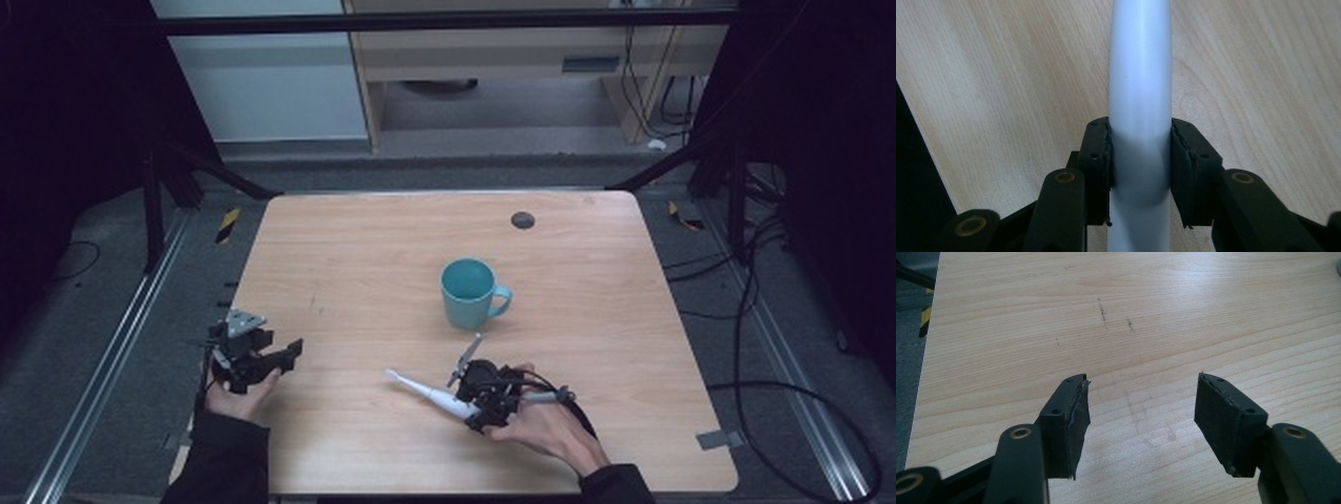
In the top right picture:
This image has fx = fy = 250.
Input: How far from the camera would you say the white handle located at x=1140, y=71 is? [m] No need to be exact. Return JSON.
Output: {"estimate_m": 0.09}
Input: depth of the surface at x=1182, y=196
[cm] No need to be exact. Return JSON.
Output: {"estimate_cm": 8}
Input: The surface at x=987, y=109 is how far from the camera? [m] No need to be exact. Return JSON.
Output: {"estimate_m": 0.12}
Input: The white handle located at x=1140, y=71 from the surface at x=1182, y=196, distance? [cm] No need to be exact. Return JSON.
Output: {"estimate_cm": 5}
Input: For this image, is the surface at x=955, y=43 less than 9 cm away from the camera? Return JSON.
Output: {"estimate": false}
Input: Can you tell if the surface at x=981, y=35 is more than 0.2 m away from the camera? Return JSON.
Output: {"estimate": false}
